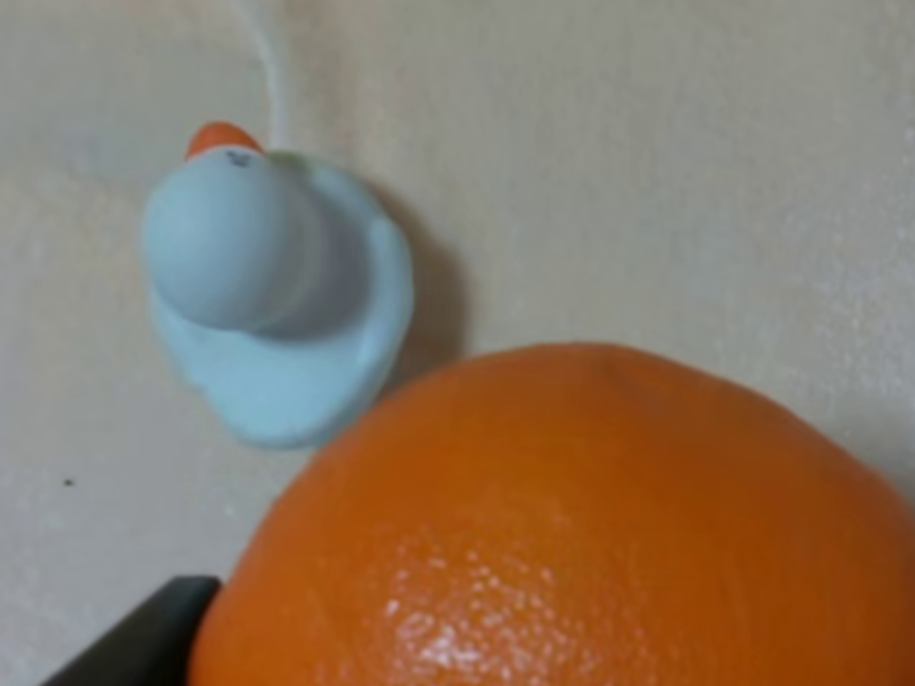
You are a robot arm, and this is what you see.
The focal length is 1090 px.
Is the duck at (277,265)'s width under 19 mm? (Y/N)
N

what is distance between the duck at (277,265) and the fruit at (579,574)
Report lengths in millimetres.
103 mm

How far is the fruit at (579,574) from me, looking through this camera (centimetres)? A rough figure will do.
8 cm

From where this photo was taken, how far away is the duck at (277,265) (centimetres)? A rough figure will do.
17 cm

